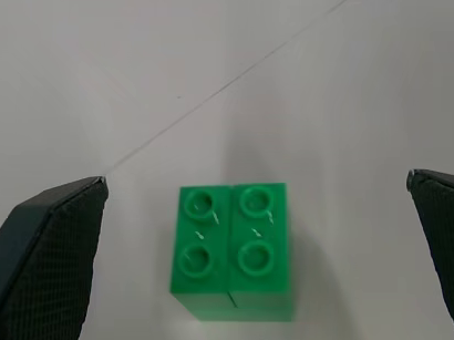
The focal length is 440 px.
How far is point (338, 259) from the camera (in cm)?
14.4
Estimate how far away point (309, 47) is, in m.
0.200
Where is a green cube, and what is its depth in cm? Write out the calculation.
Position in the image: (231, 272)
Edges: (175, 252), (289, 252)
Size in the image = 289 − 175 = 114 px
True size ≈ 3.1 cm
Depth = focal length × true size ÷ size in the image = 440 × 3.1 ÷ 114 = 12.0 cm
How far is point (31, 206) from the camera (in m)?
0.075
